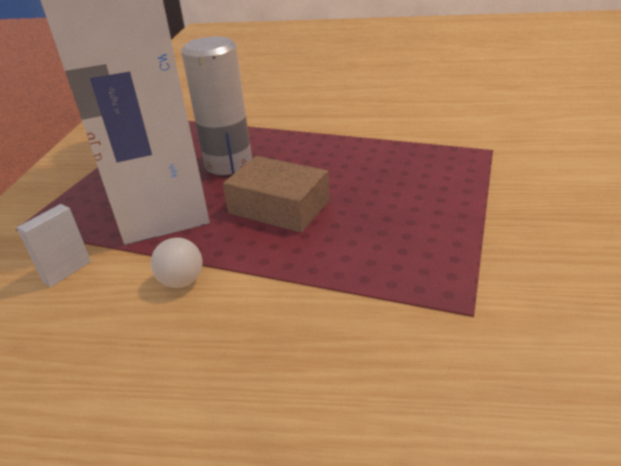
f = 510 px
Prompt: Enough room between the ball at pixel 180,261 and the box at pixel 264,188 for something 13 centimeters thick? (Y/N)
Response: N

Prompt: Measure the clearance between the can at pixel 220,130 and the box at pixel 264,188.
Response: 3 centimeters

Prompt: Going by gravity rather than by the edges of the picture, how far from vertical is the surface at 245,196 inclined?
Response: 0 deg

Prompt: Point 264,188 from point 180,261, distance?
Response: 11 centimeters

